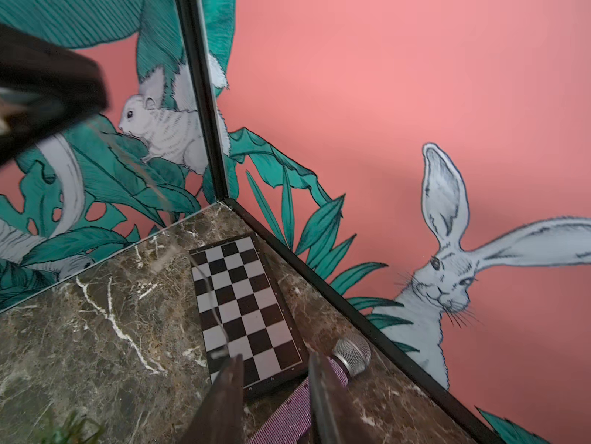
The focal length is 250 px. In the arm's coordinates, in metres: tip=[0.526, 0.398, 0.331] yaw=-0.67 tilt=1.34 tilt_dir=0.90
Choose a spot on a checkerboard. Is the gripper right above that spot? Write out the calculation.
Checkerboard: at (247, 302)
Going straight down, the gripper lands: below the image
Gap right in the image ≈ -0.041 m
Gap up in the image ≈ 0.210 m
Image right, in the arm's axes = (cos(yaw), sin(yaw)) = (cos(-0.67), sin(-0.67)) = (0.784, -0.621)
Image up, in the arm's axes = (-sin(yaw), cos(yaw)) = (0.621, 0.784)
Move = gap right · image right + gap up · image up = -0.041 · (0.784, -0.621) + 0.210 · (0.621, 0.784) = (0.098, 0.190) m
New position = tip + move = (0.526, 0.398) + (0.098, 0.190) = (0.624, 0.588) m
Distance to move = √(0.098² + 0.190²) = 0.214 m
Lined up (within 0.02 m)? 0.214 ≥ 0.02, so no
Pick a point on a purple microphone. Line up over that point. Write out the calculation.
Purple microphone: at (286, 426)
Going straight down, the gripper lands: below the image
Gap right in the image ≈ 0.021 m
Gap up in the image ≈ 0.049 m
Image right, in the arm's axes = (cos(yaw), sin(yaw)) = (cos(-0.67), sin(-0.67)) = (0.784, -0.621)
Image up, in the arm's axes = (-sin(yaw), cos(yaw)) = (0.621, 0.784)
Move = gap right · image right + gap up · image up = 0.021 · (0.784, -0.621) + 0.049 · (0.621, 0.784) = (0.047, 0.025) m
New position = tip + move = (0.526, 0.398) + (0.047, 0.025) = (0.573, 0.423) m
Distance to move = √(0.047² + 0.025²) = 0.053 m
Lined up already (within 0.02 m)? 0.053 ≥ 0.02, so no
